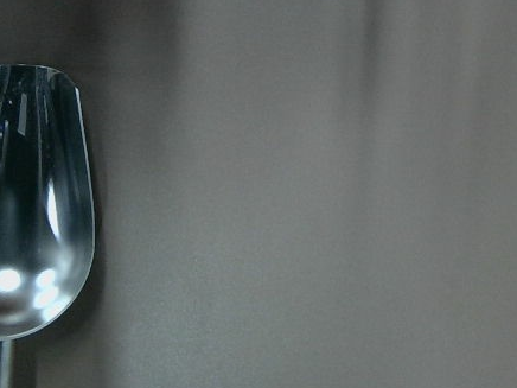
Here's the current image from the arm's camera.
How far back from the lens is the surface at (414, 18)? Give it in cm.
32.7 cm or so.

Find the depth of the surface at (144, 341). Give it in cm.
33.6 cm from the camera.

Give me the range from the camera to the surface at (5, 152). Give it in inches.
The camera is 11.3 in from the surface at (5, 152).

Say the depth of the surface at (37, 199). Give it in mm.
Around 293 mm.

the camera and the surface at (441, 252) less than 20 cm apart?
Nope

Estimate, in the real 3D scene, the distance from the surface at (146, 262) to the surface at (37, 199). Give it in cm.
It's about 7.4 cm.

